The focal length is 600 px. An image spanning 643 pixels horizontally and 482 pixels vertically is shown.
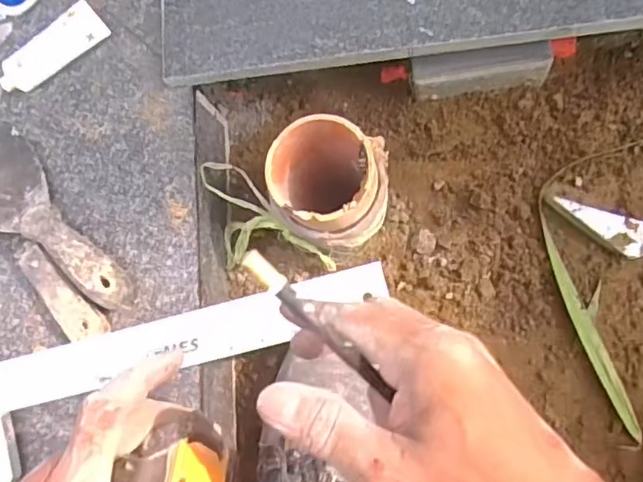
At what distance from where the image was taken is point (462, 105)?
55.7 centimetres

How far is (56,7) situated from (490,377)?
50.6cm

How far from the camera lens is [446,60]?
0.519 metres

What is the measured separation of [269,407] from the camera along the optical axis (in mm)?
234

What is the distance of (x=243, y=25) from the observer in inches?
19.10

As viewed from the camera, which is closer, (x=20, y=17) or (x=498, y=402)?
(x=498, y=402)

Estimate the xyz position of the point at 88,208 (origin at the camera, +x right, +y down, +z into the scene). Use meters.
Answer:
(-0.200, -0.028, 0.511)

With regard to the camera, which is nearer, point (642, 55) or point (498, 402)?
point (498, 402)

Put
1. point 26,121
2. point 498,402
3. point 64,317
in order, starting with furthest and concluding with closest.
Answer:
point 26,121
point 64,317
point 498,402

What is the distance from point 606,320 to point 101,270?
1.399 feet

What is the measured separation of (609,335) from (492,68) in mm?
252

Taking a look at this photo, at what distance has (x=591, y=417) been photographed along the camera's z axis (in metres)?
0.501

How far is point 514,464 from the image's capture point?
204mm

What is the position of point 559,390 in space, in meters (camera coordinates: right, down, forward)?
(0.204, 0.128, 0.512)

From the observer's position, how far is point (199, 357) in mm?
459

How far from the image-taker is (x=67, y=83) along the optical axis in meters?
0.531

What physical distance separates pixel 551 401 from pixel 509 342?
6.0 centimetres

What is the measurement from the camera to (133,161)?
0.509m

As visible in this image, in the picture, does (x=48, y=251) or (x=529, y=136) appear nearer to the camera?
(x=48, y=251)

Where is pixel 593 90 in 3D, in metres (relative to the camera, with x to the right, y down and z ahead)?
(0.246, -0.136, 0.541)

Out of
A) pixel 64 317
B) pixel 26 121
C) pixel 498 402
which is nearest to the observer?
pixel 498 402

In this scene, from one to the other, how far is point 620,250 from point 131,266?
1.372 ft

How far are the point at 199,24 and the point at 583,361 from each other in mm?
430
